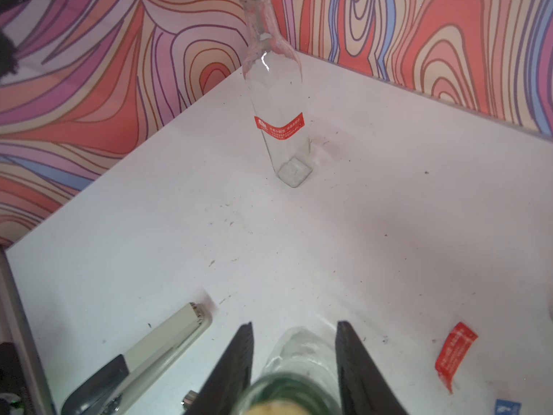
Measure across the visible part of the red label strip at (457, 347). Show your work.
Physical size ≈ 6.3 cm
Opposite edges: (442, 381), (467, 326)
Size in pixels = √((467 − 442)² + (381 − 326)²) = 60 px
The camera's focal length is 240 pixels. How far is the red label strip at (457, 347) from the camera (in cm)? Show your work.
Distance = focal length × physical size / size in pixels = 240 × 6.3 / 60 = 25.2 cm
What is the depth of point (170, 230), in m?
0.408
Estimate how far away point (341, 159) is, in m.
0.435
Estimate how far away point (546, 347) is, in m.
0.263
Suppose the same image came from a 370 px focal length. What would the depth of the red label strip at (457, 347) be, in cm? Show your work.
Distance = focal length × physical size / size in pixels = 370 × 6.3 / 60 = 38.9 cm
